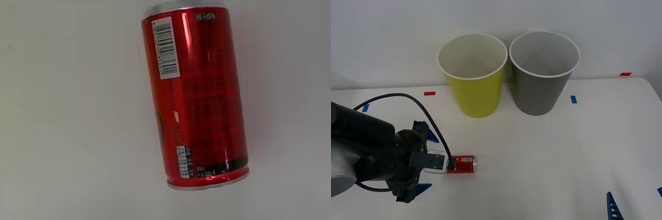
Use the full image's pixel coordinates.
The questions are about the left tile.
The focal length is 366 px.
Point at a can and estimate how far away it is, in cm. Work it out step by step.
Position in the image: (195, 96)
Edge pixels: (153, 99), (239, 86)
Span in pixels = sqrt((239 - 153)^2 + (99 - 86)^2) = 87 px
Physical span: about 5.1 cm
Distance from the camera = focal length * physical span / span in pixels = 366 * 5.1 / 87 = 21.5 cm
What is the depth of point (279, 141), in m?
0.24
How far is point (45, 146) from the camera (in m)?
0.30
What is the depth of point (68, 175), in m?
0.29
